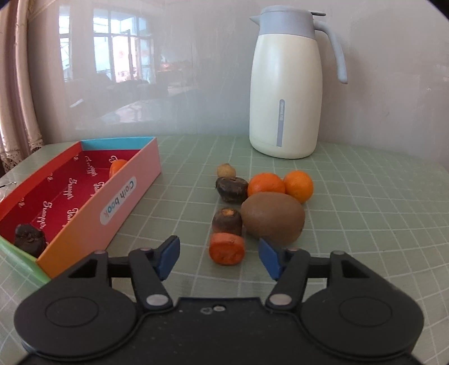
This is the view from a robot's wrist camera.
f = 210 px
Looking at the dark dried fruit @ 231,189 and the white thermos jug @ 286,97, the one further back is the white thermos jug.
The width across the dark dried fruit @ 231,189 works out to 33 mm.
